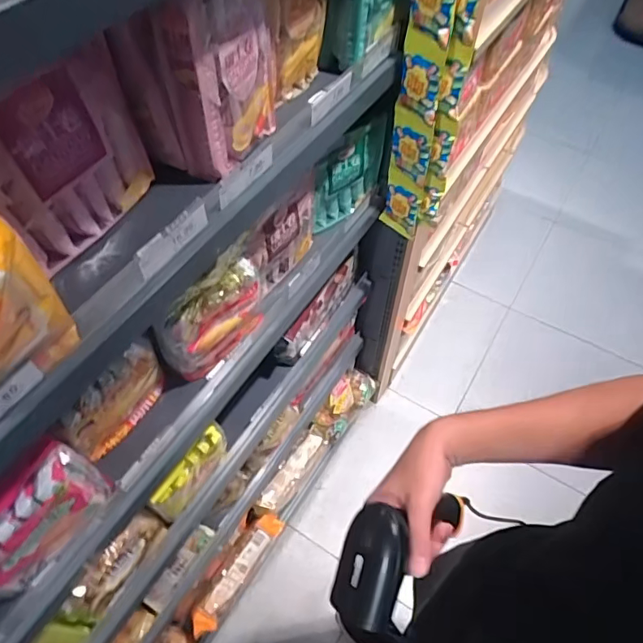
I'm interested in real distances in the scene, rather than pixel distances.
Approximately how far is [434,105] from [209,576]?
46.70 inches

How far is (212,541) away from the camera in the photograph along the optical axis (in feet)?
3.704

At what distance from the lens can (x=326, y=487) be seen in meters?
1.647

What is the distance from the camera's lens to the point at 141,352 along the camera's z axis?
2.125ft

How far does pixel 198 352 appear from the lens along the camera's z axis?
712mm

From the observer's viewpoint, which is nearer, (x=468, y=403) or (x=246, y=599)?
(x=246, y=599)

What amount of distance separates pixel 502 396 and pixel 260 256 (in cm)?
158.7

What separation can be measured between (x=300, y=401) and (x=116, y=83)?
3.100 feet

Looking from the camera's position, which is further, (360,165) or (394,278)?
(394,278)

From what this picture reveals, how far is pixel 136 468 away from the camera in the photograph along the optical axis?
68.5 centimetres

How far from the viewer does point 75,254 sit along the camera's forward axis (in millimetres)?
531

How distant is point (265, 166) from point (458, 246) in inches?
53.05

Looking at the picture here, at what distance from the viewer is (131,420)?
0.728 meters

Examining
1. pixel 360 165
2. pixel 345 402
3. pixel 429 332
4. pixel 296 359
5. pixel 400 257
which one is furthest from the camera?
pixel 429 332

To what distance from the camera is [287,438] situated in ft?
4.154

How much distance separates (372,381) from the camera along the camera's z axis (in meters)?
1.632

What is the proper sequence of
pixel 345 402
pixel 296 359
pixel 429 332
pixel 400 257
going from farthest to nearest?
pixel 429 332 → pixel 345 402 → pixel 400 257 → pixel 296 359

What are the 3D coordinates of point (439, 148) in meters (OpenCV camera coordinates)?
(0.211, -0.310, 0.889)

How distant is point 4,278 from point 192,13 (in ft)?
0.963

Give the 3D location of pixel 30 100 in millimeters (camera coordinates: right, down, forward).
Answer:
(-257, -195, 439)

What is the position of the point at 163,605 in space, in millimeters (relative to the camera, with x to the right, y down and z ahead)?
(-335, 602, 1056)

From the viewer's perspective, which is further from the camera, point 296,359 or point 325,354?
point 325,354

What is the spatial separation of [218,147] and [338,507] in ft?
4.378
